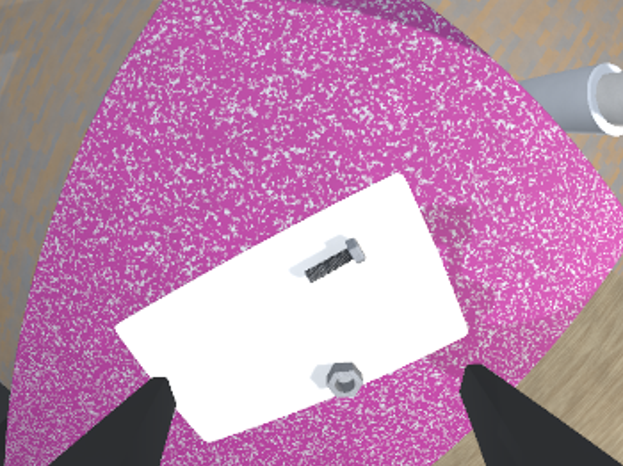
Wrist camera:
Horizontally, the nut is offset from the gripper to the right.
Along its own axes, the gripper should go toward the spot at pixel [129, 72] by 196mm left and 145mm up.
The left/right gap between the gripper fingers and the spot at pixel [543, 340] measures 316mm right.
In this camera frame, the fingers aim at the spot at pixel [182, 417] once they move down.
